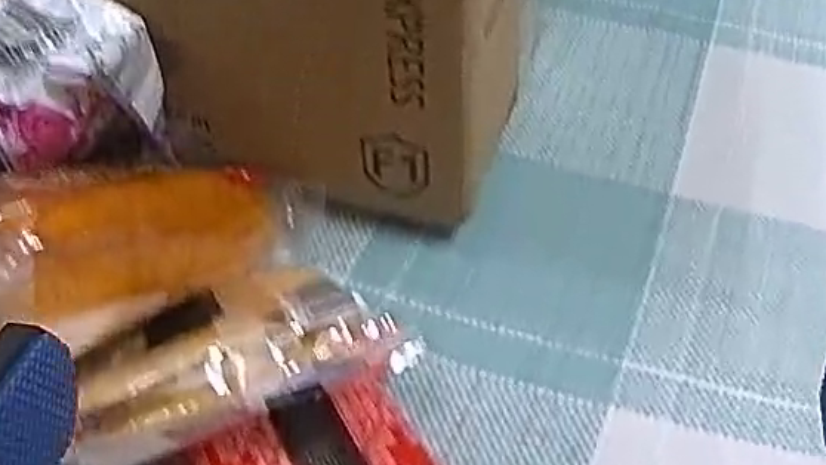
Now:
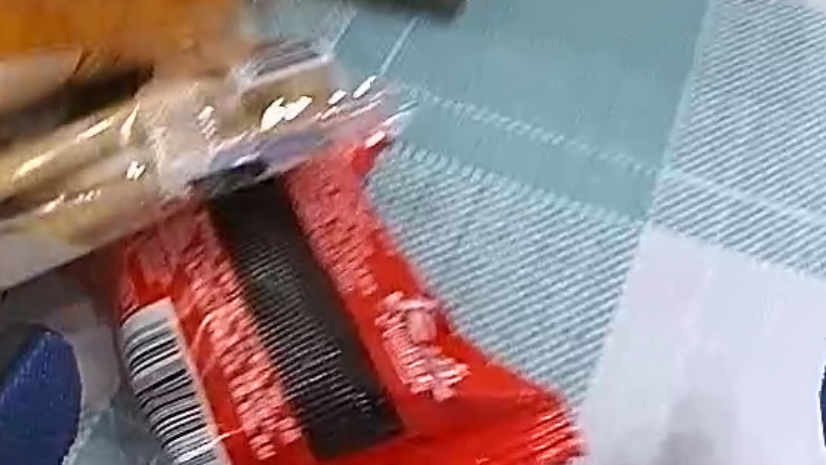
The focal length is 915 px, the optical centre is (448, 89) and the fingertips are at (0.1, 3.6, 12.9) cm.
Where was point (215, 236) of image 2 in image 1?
[272, 428]
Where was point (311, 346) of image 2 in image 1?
out of view
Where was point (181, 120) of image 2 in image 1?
[255, 354]
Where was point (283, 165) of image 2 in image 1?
[332, 384]
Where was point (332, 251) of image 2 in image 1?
[364, 439]
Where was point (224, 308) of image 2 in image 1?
out of view
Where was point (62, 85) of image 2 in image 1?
[151, 315]
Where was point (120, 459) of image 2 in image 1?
out of view
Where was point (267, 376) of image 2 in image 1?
out of view
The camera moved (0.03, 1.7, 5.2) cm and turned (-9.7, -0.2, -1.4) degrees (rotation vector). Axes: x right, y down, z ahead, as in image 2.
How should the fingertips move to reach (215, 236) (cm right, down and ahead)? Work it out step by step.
Match in image 1: (272, 428)
Lens distortion: too large to triangulate
Depth by eye ≈ 15.8 cm
Right of the camera ≈ -4.2 cm
Down from the camera ≈ 2.6 cm
From the fingertips = (right, down, depth) - fingertips = (-4.2, 2.6, 15.8) - (0.1, 3.6, 12.9) = (-4.3, -1.0, 2.9) cm
Between the fingers? no
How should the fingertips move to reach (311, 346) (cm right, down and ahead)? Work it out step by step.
Match in image 1: out of view, so can't triangulate
Depth by eye ≈ 14.4 cm
Right of the camera ≈ -2.3 cm
Down from the camera ≈ 4.2 cm
From the fingertips = (right, down, depth) - fingertips = (-2.3, 4.2, 14.4) - (0.1, 3.6, 12.9) = (-2.4, 0.6, 1.5) cm
Between the fingers? maybe
